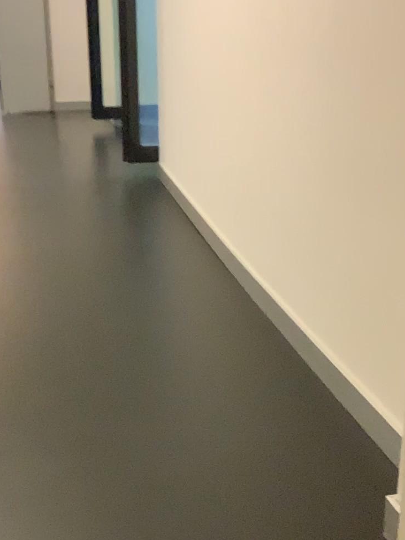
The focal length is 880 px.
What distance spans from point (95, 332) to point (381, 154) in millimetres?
1135

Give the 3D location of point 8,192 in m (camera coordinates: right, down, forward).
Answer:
(-1.01, -0.41, 4.62)

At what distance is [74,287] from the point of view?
3104 millimetres

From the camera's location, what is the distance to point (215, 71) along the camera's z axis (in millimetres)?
3389

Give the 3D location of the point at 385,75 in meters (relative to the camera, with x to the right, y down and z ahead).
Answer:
(0.37, -0.39, 1.84)

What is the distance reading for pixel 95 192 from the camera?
15.0 ft

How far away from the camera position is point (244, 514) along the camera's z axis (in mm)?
1701

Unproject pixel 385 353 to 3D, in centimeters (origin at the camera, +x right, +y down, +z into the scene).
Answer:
(40, 18, 193)

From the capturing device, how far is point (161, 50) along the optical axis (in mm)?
4509

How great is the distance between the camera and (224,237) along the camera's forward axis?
3.38 meters

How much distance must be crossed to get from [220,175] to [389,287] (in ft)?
5.17

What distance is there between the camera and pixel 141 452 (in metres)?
1.95

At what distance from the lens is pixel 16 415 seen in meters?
2.13

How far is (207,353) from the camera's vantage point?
2506mm
